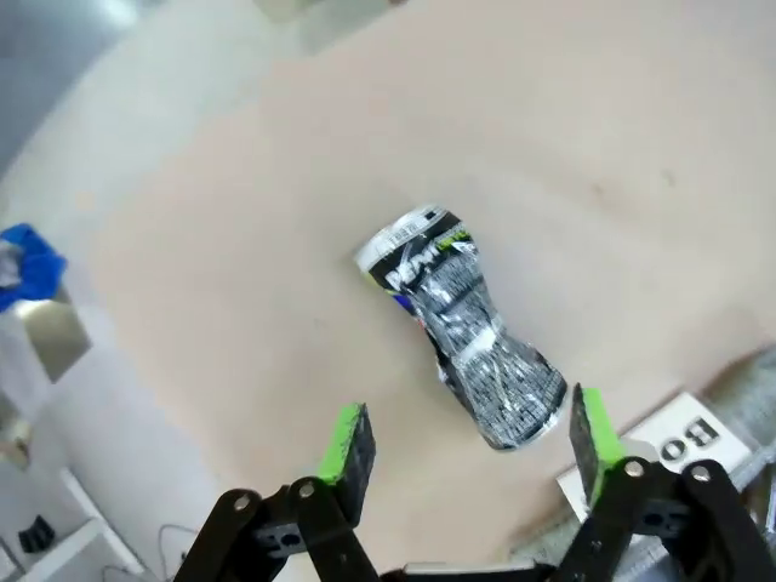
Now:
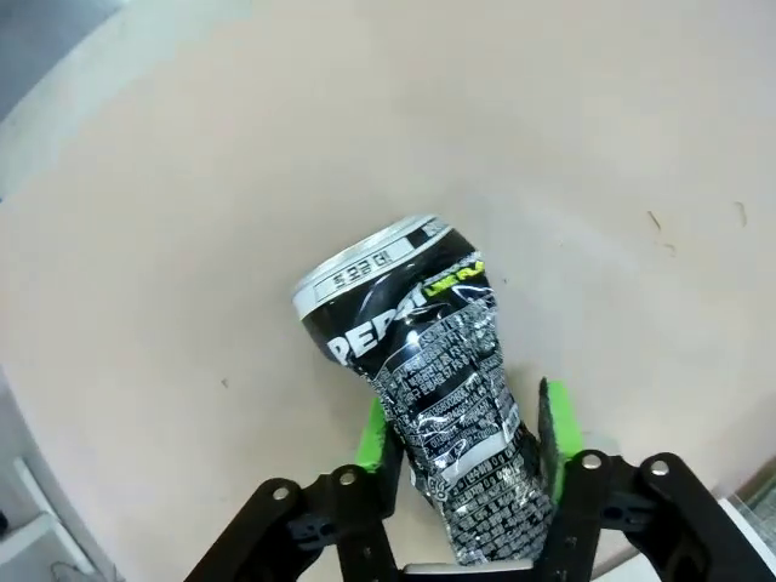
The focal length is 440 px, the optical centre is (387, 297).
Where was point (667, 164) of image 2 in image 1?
[604, 146]
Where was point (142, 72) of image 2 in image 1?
[227, 110]
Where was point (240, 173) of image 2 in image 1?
[313, 179]
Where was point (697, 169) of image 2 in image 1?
[628, 147]
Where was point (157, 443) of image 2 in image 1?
[260, 372]
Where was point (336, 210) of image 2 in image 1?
[380, 198]
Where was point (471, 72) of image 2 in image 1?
[460, 99]
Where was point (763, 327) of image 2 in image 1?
[697, 258]
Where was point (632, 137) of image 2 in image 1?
[576, 131]
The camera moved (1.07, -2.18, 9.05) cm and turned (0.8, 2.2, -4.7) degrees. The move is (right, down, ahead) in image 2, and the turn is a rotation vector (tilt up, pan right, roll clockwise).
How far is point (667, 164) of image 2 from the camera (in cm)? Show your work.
Same point in image 1: (604, 146)
Lens distortion: too large to triangulate
Depth ≈ 16.4 cm
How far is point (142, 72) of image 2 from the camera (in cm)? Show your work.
Same point in image 1: (227, 110)
Lens distortion: too large to triangulate
Depth ≈ 16.4 cm
